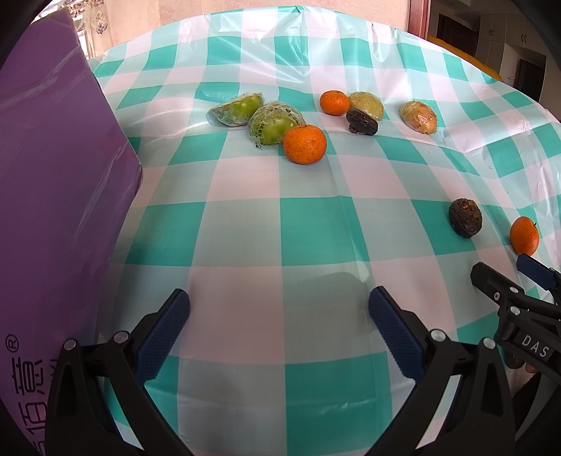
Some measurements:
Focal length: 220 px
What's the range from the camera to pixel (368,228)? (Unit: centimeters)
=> It's roughly 14.4 cm from the lens.
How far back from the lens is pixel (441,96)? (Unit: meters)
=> 0.247 m.
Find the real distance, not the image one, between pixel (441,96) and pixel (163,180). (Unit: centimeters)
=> approx 44.8 cm
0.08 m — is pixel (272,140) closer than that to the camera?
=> No.
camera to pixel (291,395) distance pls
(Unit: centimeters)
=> It's about 8.4 cm away.
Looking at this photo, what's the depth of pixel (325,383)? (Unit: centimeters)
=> Somewhere near 8.7 cm.
